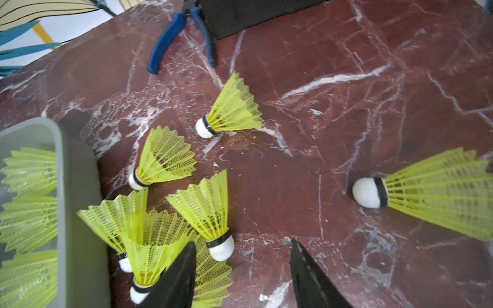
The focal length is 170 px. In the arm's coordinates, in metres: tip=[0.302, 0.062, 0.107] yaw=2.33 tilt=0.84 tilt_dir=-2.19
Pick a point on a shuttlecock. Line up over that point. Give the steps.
Shuttlecock: pixel (440, 190)
Where the gripper would land: (262, 236)
Gap right in the image ≈ 0.136 m
Gap up in the image ≈ 0.034 m
Image right, in the arm's axes = (cos(yaw), sin(yaw)) = (cos(2.33), sin(2.33)) = (-0.688, 0.725)
Image up, in the arm's axes = (-sin(yaw), cos(yaw)) = (-0.725, -0.688)
Move = gap right * image right + gap up * image up = 0.136 * (-0.688, 0.725) + 0.034 * (-0.725, -0.688) = (-0.118, 0.075) m
Target = tip + move = (0.302, 0.062) + (-0.118, 0.075) = (0.184, 0.137) m
Length of the move = sqrt((-0.118)^2 + 0.075^2) = 0.140 m
Lined up before moving (within 0.02 m)? 0.140 >= 0.02, so no
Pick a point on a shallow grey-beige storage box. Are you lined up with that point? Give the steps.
Shallow grey-beige storage box: pixel (83, 257)
Where the gripper would land: (262, 236)
Gap right in the image ≈ -0.174 m
Gap up in the image ≈ -0.017 m
Image right, in the arm's axes = (cos(yaw), sin(yaw)) = (cos(2.33), sin(2.33)) = (-0.688, 0.725)
Image up, in the arm's axes = (-sin(yaw), cos(yaw)) = (-0.725, -0.688)
Move = gap right * image right + gap up * image up = -0.174 * (-0.688, 0.725) + (-0.017) * (-0.725, -0.688) = (0.132, -0.114) m
Target = tip + move = (0.302, 0.062) + (0.132, -0.114) = (0.434, -0.052) m
Length of the move = sqrt(0.132^2 + (-0.114)^2) = 0.174 m
Lined up (within 0.02 m)? 0.174 >= 0.02, so no
